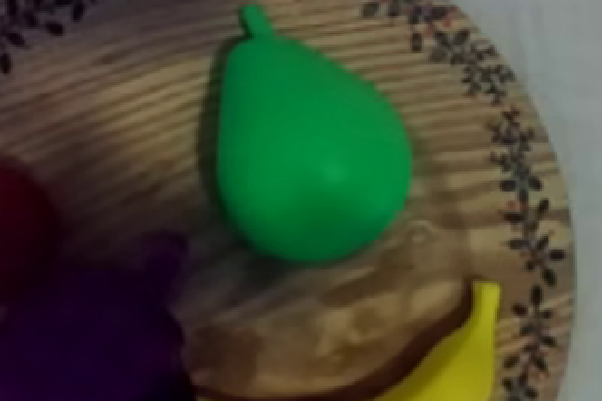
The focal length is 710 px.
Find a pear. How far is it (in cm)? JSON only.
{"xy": [310, 135], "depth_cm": 23.1}
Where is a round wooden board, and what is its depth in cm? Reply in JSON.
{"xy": [62, 77], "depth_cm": 24.3}
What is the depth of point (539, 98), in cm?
32.2
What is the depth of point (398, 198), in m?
0.249
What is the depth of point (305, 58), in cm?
24.2
